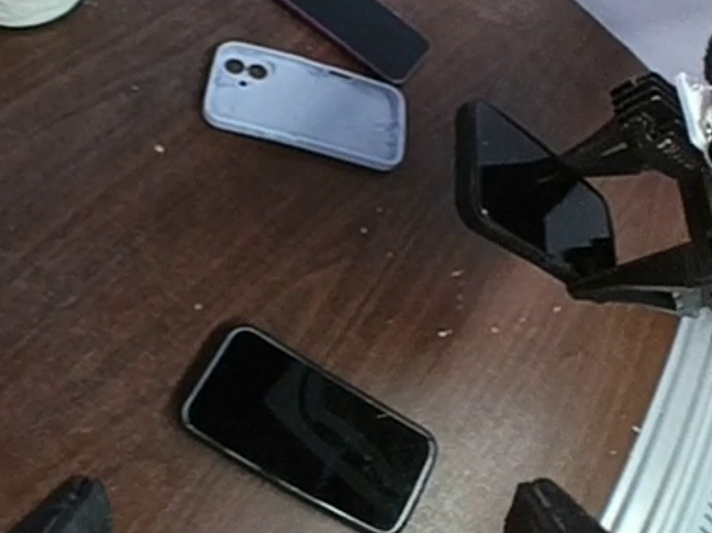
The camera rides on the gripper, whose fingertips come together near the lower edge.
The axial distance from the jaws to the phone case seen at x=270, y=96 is 38.8 cm.
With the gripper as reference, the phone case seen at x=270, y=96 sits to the left.
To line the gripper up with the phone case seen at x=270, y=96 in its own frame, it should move 3.1 cm left and 3.9 cm down.
